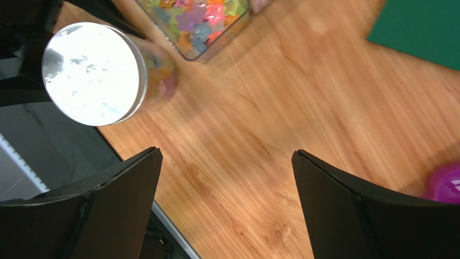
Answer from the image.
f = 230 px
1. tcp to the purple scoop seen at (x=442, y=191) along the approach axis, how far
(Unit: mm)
31
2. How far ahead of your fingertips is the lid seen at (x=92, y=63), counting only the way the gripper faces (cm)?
7.7
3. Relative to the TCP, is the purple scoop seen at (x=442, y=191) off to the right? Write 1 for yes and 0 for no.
1
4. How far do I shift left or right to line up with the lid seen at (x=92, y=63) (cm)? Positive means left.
+10.9
